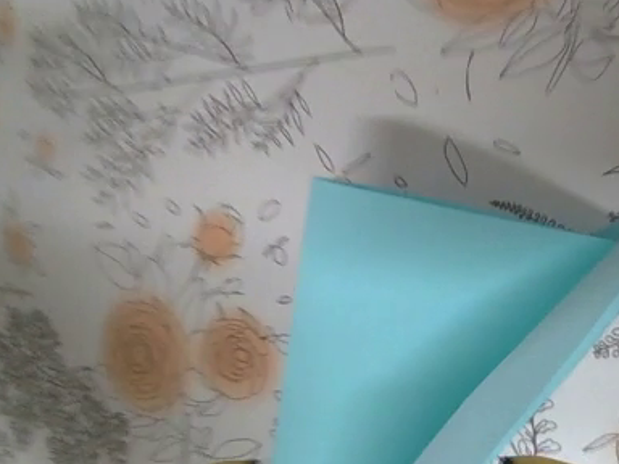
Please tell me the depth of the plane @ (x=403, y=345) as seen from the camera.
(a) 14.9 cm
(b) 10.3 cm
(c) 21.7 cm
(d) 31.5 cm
a
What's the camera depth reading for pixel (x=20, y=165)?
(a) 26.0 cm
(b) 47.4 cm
a
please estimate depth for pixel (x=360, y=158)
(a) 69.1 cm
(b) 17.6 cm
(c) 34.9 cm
b
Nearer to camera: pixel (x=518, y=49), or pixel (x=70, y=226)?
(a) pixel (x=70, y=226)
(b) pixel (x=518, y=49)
b
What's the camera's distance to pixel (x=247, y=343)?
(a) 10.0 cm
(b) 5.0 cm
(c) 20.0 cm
c
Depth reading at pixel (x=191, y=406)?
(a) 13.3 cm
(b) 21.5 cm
b
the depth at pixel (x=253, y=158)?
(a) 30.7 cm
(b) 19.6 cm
b
